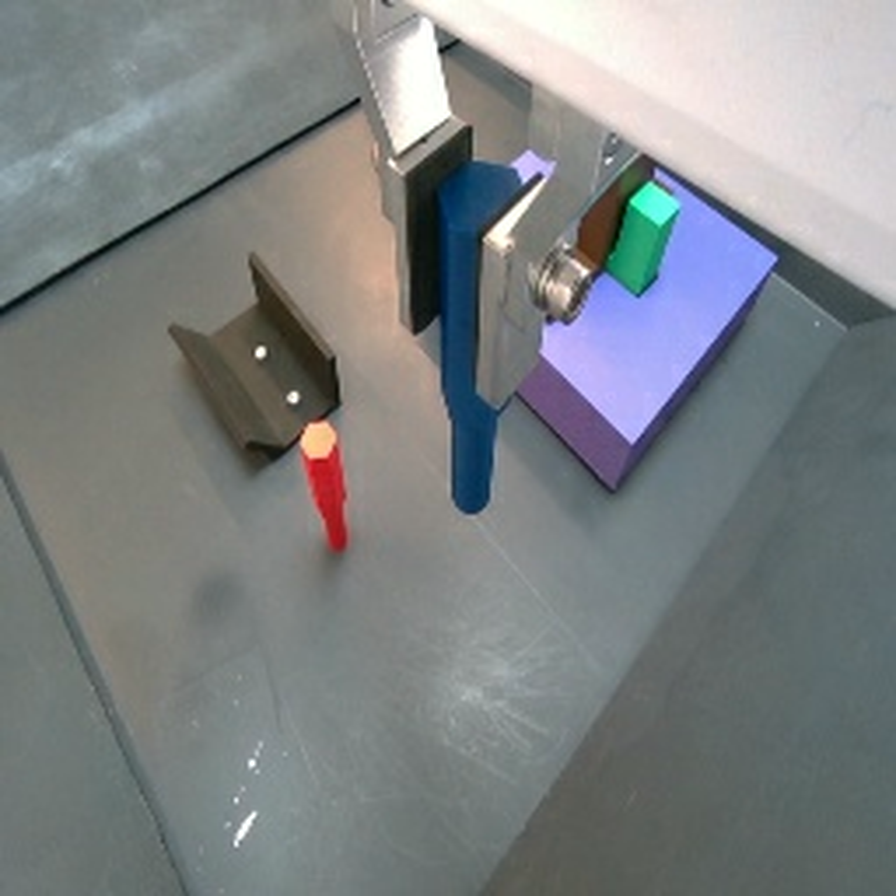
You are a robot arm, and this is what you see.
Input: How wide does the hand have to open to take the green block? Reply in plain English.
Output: The width across the green block works out to 3.2 centimeters.
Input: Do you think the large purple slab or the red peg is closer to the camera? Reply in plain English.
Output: For the large purple slab versus the red peg, closer to the camera is the red peg.
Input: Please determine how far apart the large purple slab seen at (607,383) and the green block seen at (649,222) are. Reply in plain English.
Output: Going straight from the large purple slab seen at (607,383) to the green block seen at (649,222) covers 10.1 centimeters.
